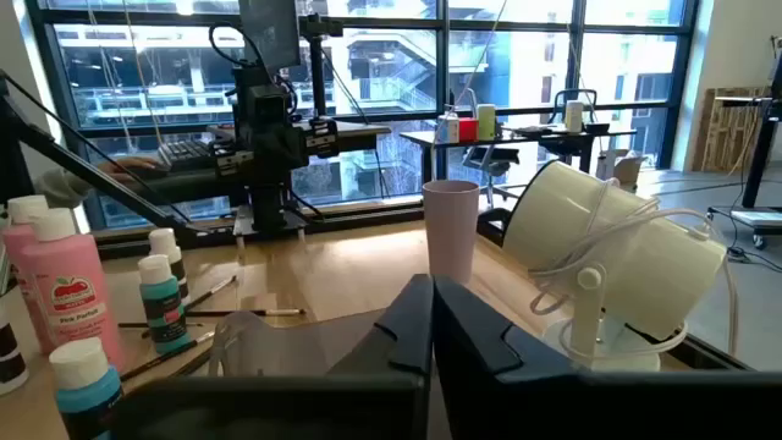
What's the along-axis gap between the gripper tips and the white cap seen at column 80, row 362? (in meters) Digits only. 0.104
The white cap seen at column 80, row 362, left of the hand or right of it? left
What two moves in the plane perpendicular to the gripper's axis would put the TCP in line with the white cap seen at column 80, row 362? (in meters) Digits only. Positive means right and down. -0.213, 0.114
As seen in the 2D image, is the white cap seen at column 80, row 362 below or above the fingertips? below
